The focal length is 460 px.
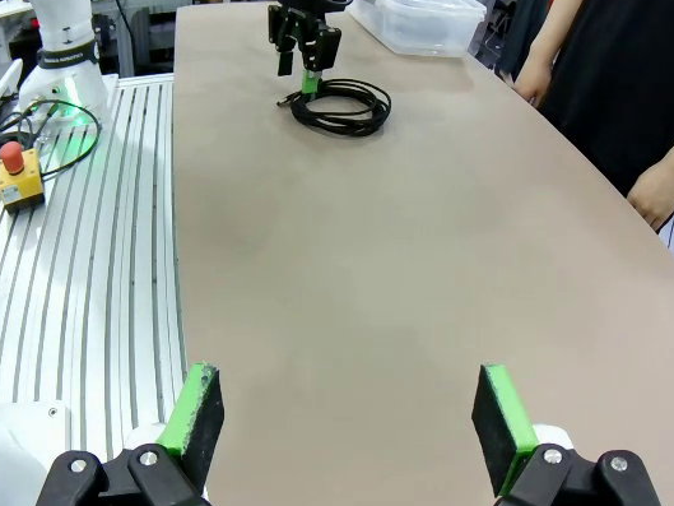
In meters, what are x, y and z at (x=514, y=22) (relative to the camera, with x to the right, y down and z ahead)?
(1.301, -1.690, 2.922)

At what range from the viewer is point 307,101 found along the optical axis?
0.617 m

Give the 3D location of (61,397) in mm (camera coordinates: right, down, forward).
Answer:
(-303, 159, 429)

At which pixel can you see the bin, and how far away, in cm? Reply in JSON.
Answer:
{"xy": [424, 15], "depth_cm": 75.6}

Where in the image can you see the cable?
(339, 107)

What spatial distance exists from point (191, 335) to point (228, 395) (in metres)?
0.061

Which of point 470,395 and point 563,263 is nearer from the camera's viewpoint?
point 470,395

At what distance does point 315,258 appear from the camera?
42.2 cm

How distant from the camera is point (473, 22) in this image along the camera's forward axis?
79.4 cm

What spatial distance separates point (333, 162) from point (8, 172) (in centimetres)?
50.7

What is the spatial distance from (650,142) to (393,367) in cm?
67.3

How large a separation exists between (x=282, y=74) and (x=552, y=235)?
1.390ft

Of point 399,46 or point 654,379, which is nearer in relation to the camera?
point 654,379

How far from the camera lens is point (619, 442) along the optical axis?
314 millimetres

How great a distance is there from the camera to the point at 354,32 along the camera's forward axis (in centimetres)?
89.1

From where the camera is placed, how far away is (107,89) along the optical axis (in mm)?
904

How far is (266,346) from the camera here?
0.350 metres

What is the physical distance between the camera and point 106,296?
53.2 centimetres

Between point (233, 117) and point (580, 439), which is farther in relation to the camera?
point (233, 117)
